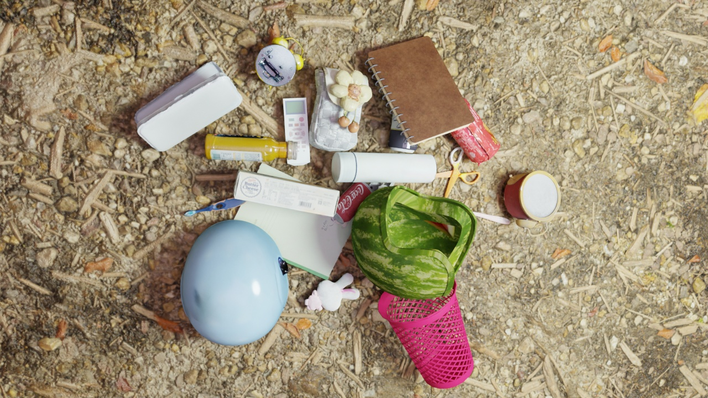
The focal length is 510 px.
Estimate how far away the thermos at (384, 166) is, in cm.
111.6
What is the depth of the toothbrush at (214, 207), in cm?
108.0
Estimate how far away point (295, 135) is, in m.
1.083
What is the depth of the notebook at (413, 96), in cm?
108.6
